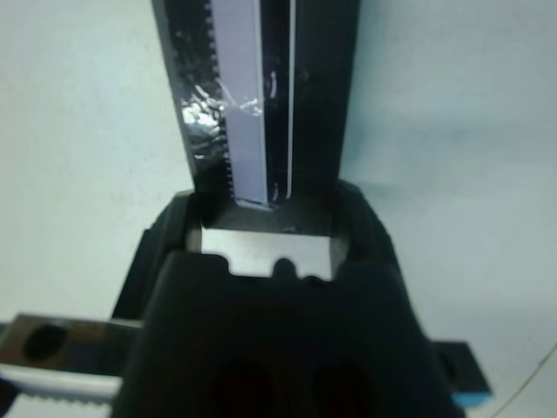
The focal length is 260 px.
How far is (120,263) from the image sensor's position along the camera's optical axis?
0.168 meters

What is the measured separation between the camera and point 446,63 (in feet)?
0.375

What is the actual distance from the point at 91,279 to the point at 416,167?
21.3 cm

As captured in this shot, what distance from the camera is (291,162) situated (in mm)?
93

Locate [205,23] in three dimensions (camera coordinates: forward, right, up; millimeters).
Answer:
(73, -16, 54)

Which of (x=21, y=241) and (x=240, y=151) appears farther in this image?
(x=21, y=241)

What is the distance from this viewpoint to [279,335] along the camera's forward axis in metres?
0.046

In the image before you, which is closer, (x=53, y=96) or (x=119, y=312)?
(x=119, y=312)

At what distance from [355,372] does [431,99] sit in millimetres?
128

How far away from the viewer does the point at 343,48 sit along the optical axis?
0.074 m

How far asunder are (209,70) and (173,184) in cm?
7.7

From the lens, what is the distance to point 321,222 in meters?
0.106

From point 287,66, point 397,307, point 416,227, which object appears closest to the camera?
point 397,307

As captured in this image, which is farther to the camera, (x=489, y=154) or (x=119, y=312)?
(x=489, y=154)

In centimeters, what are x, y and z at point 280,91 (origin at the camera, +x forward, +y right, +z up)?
(8.1, 0.6, 3.8)

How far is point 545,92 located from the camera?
0.377 ft

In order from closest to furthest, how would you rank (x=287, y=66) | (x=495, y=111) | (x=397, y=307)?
(x=397, y=307)
(x=287, y=66)
(x=495, y=111)

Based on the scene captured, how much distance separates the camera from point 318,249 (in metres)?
0.149

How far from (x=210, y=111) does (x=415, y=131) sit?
102mm

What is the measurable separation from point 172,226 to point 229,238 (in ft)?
0.228

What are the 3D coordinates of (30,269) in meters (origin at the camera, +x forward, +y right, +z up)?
(0.176, -0.162, -0.041)

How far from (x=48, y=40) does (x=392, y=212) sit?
7.70 inches

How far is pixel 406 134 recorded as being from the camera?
128 mm
